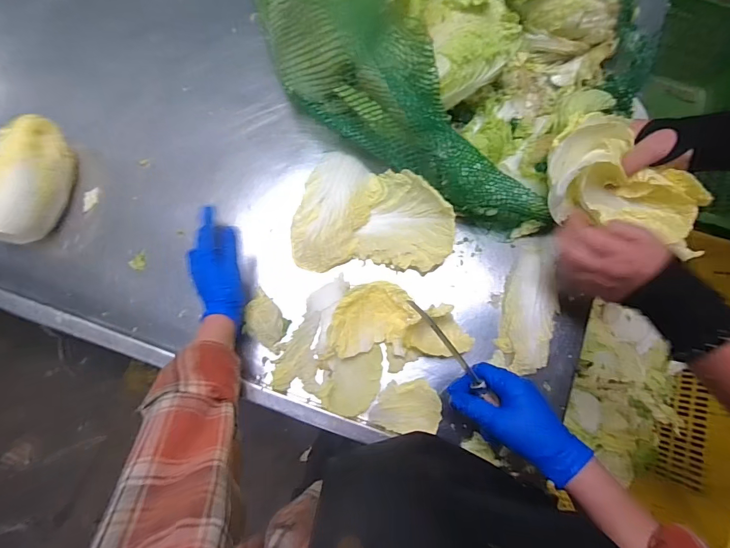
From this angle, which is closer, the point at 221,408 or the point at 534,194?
the point at 221,408

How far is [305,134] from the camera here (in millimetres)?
630

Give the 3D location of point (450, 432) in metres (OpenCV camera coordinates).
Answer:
(0.114, 0.212, 0.539)

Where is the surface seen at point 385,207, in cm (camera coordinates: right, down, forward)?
(3.0, -9.8, 59.3)

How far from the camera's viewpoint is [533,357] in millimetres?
531

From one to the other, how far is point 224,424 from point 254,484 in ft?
3.106

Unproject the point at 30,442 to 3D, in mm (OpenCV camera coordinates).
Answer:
(-1037, 522, 1249)

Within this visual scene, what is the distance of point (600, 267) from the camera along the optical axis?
1.421 ft

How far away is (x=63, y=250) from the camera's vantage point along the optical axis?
60.8 centimetres

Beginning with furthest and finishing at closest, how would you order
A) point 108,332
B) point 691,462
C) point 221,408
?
point 691,462
point 108,332
point 221,408

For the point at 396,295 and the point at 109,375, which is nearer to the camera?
the point at 396,295

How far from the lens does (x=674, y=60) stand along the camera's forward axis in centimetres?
118.8

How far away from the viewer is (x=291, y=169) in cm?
62.6

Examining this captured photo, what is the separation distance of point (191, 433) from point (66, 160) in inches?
19.30

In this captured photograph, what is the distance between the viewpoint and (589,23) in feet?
1.850

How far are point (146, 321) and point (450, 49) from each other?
1.839 ft

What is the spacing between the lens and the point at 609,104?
1.910ft

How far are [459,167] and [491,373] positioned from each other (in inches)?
10.53

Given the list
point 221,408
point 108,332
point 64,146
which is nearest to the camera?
point 221,408

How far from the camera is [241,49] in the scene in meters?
0.672

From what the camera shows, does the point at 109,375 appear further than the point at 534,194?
Yes

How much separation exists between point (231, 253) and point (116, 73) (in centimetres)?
38.4

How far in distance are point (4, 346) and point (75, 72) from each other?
118.4 centimetres
